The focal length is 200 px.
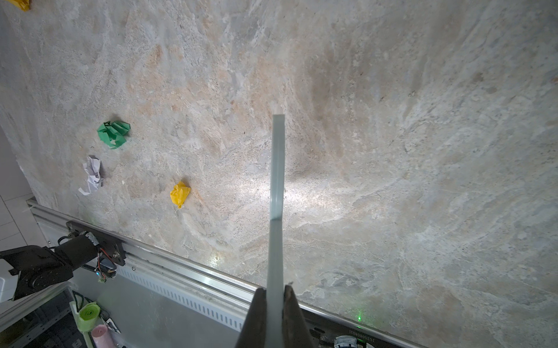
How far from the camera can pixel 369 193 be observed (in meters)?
0.210

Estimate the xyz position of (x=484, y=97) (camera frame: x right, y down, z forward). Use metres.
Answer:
(0.168, -0.066, 0.153)

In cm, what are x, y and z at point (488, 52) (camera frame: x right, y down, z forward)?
(16.1, -9.4, 14.4)

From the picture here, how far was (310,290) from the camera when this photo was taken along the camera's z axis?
0.949ft

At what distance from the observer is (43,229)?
609 millimetres

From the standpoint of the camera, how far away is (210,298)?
38.5 centimetres

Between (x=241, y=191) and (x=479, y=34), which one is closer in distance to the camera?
(x=479, y=34)

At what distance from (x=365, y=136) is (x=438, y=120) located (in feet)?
0.186

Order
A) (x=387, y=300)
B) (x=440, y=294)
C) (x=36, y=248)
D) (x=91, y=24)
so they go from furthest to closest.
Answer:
1. (x=36, y=248)
2. (x=91, y=24)
3. (x=387, y=300)
4. (x=440, y=294)

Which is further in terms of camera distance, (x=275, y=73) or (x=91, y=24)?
(x=91, y=24)

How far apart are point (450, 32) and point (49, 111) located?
61.3cm

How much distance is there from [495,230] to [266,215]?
0.231 m

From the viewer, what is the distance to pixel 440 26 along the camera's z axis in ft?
0.489

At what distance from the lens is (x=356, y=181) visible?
211 millimetres

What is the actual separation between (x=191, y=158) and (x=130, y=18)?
0.571 ft

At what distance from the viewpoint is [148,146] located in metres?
0.313

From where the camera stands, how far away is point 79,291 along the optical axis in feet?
2.260

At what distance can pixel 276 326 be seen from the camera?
0.237 ft

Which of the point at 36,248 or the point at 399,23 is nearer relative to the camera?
the point at 399,23

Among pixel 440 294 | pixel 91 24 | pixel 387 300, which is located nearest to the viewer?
pixel 440 294

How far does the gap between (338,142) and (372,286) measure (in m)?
0.176

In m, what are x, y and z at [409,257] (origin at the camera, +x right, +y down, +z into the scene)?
(0.157, 0.072, 0.218)

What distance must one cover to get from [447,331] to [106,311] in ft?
2.924
